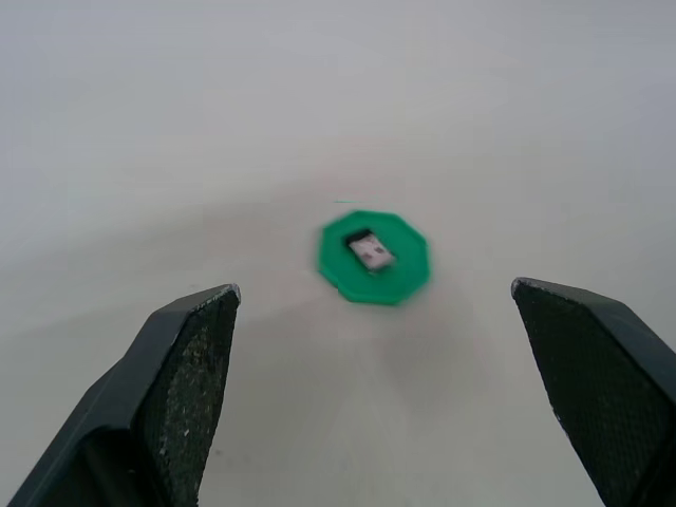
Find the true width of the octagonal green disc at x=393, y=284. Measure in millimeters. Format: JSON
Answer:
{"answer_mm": 47}
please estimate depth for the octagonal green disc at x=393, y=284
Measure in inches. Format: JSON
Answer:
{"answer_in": 6.6}
